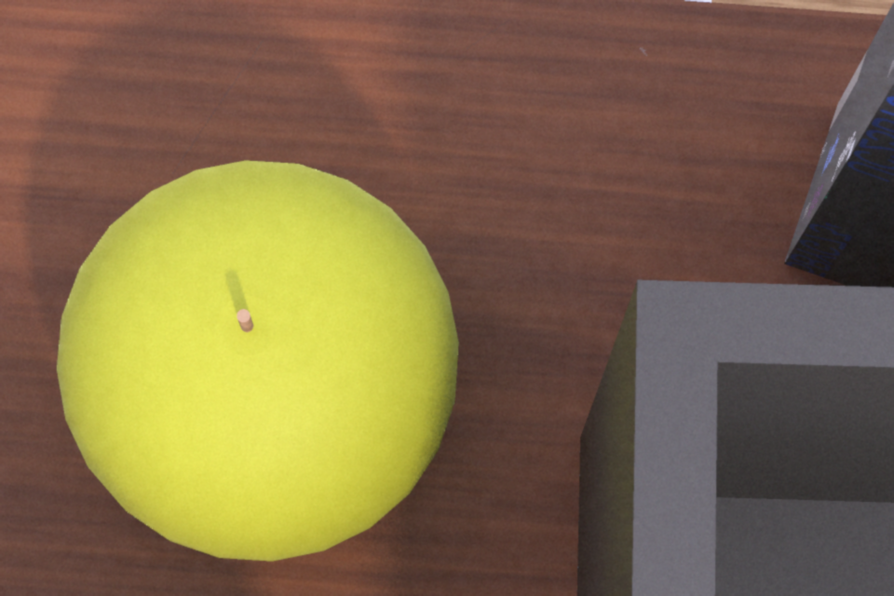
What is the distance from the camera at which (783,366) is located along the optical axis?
16.79 inches

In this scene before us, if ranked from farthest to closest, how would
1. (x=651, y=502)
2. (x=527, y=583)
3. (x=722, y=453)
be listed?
(x=527, y=583) → (x=722, y=453) → (x=651, y=502)

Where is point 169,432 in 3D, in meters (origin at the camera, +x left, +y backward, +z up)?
(0.053, -0.524, -0.026)

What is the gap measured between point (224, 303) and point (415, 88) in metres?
0.10

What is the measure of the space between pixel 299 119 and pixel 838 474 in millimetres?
147

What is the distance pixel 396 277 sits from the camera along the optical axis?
1.757ft

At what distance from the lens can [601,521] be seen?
0.51m

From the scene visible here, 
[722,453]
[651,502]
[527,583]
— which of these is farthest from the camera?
[527,583]

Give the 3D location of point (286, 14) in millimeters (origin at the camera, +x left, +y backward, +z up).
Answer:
(36, -612, 64)

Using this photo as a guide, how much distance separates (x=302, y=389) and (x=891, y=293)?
0.14 metres

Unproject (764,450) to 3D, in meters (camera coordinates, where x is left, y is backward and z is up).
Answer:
(-0.060, -0.517, -0.029)

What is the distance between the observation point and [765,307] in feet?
1.40

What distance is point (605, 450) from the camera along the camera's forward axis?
19.59 inches

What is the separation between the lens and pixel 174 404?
1.714ft

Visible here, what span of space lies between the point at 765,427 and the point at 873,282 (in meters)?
0.11

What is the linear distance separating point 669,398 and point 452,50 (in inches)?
7.99

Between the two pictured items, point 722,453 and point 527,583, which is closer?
point 722,453

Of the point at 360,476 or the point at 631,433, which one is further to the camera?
the point at 360,476

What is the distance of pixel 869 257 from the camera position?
0.57m

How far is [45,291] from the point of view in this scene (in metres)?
0.60

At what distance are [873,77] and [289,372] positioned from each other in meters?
0.12

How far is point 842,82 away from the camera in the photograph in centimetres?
60.9

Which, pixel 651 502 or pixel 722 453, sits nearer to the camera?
pixel 651 502
